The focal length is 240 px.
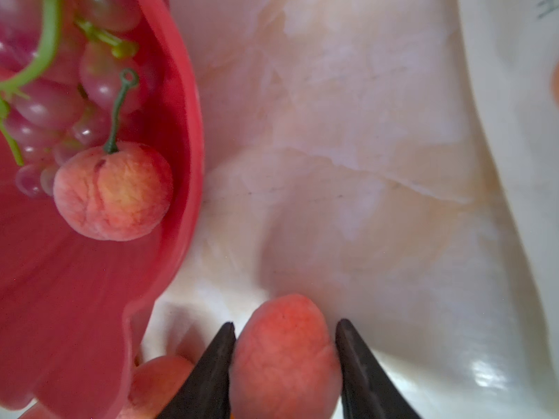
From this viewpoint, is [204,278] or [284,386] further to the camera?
[204,278]

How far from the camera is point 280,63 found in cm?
9.4

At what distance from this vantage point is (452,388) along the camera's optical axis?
0.282ft

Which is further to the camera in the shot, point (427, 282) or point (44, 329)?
point (44, 329)

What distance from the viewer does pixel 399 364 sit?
9.2cm

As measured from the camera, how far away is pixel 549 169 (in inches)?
2.38

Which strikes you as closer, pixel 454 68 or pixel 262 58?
pixel 454 68

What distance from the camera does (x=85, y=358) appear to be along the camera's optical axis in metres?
0.116

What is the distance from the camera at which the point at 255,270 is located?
11.4 centimetres

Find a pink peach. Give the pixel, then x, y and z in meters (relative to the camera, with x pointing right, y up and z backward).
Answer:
(112, 192), at (-0.061, 0.006, -0.089)

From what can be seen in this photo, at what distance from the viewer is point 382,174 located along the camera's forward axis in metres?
0.084

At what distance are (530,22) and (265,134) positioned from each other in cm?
8.6

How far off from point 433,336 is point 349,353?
3.4 cm

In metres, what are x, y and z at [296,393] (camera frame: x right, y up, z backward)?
(0.005, -0.052, -0.074)

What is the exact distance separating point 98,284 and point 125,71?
131mm

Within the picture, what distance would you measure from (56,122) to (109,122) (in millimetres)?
16

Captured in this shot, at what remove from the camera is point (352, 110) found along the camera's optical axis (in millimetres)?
85

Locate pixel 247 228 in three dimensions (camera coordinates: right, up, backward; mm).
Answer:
(-15, -8, -112)
